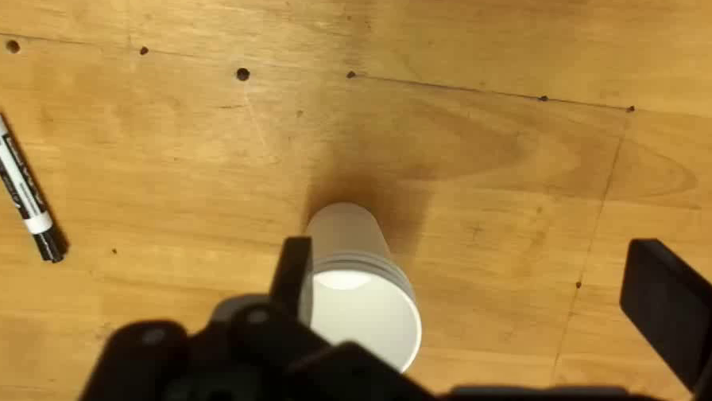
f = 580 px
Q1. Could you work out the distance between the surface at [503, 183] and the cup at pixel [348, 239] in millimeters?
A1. around 146 millimeters

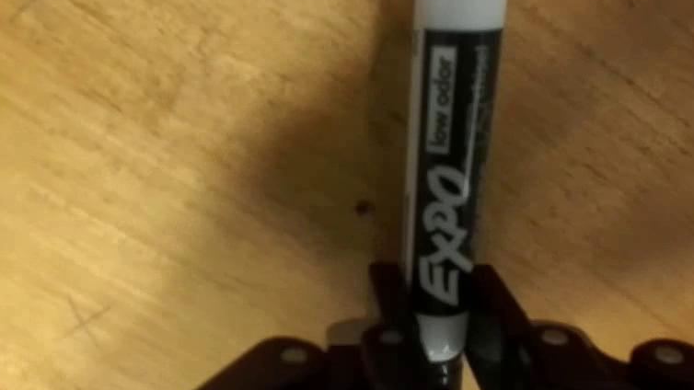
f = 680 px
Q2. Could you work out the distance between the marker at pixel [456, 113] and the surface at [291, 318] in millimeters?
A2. around 77 millimeters

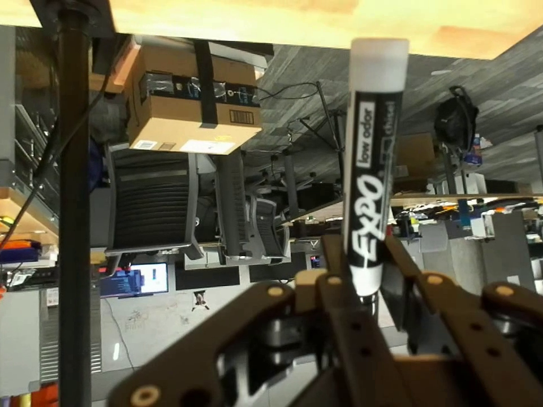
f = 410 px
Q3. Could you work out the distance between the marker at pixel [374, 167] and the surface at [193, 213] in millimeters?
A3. around 1831 millimeters

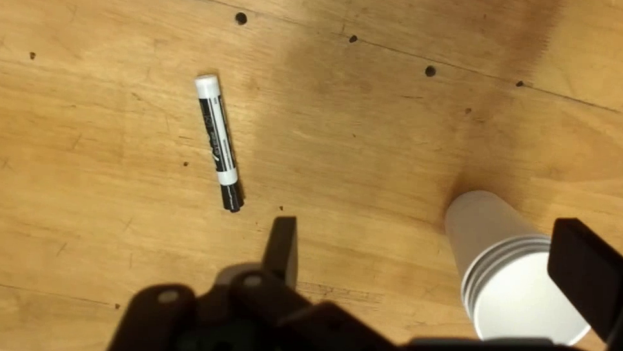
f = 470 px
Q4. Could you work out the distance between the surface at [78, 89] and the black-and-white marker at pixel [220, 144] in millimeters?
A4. around 123 millimeters

